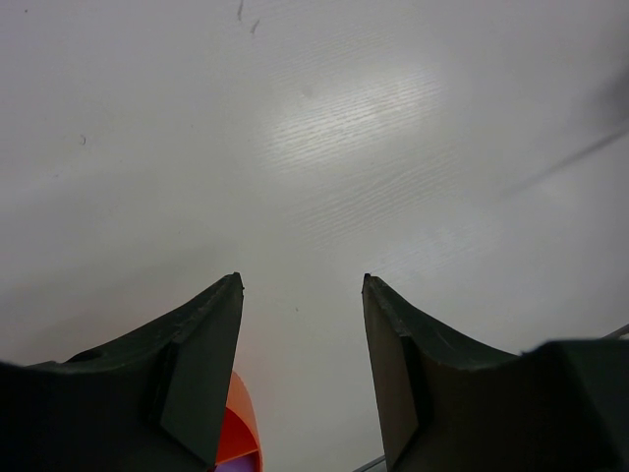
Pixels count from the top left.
the point at (611, 207) distance from viewpoint: 466 mm
camera range to the point at (31, 219): 310 mm
the point at (282, 116) depth from viewpoint: 348 mm
the point at (334, 151) depth estimate: 366 mm
nearest pick (the point at (205, 273), the point at (437, 402)): The point at (437, 402)
